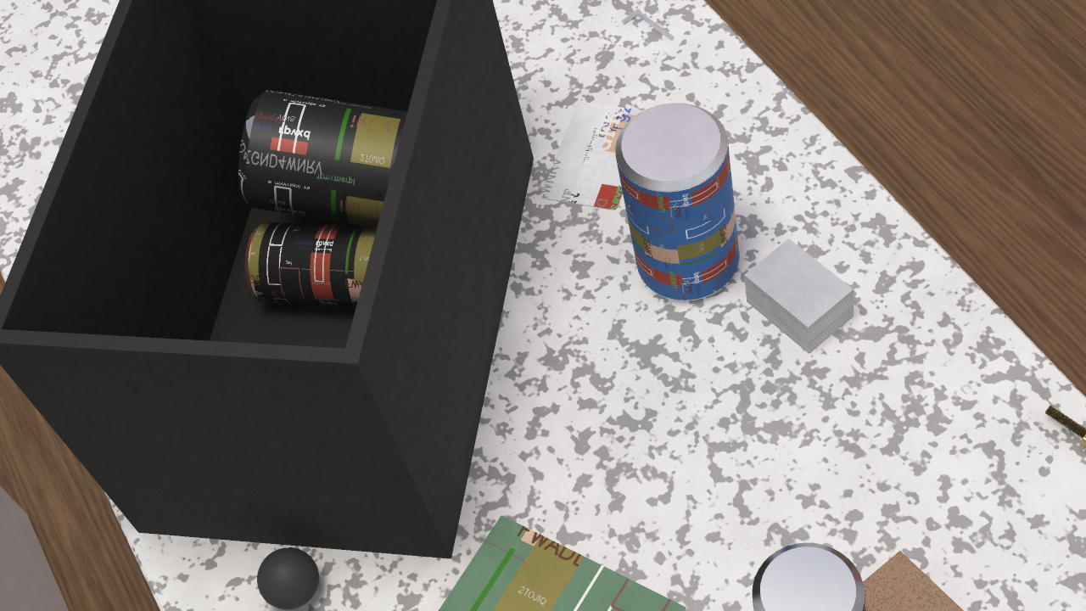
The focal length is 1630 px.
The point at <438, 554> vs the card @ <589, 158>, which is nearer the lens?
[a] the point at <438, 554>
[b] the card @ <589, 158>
[a]
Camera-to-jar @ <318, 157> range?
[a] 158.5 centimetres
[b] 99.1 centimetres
[b]
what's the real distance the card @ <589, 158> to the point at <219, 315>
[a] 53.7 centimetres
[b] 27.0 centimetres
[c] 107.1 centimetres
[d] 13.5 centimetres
[b]
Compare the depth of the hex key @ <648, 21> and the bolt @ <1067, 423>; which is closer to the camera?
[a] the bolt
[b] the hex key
[a]
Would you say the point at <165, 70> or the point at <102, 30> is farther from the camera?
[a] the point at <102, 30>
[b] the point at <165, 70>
[a]
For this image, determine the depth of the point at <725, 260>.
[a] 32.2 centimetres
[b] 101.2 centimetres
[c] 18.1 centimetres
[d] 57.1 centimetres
[b]
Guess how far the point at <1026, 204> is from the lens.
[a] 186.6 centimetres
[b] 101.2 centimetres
[a]
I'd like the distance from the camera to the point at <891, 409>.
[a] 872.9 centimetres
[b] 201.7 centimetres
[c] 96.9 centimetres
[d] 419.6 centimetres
[c]
